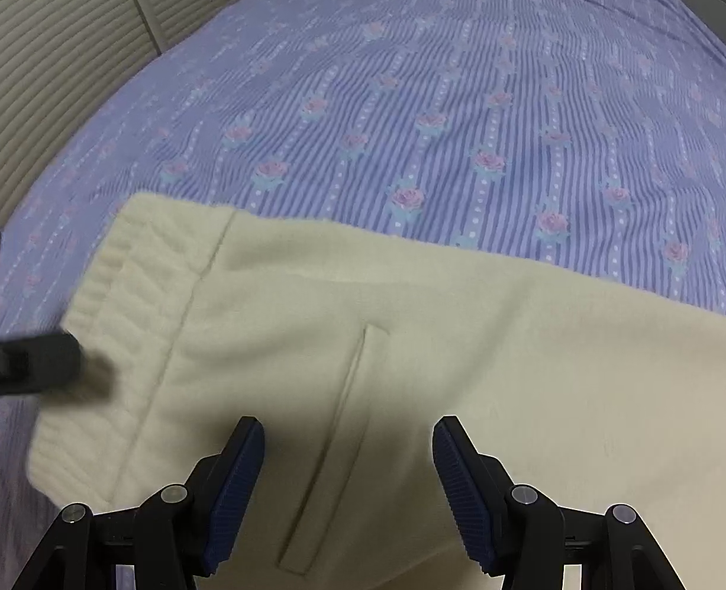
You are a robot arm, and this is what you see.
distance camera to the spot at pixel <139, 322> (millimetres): 163
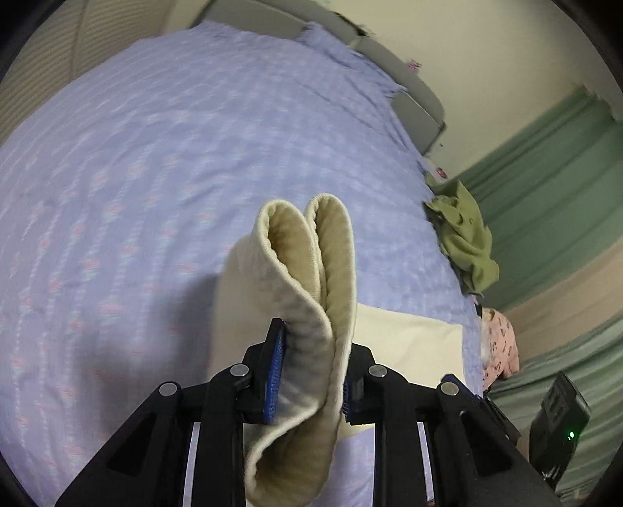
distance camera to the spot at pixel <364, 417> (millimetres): 64
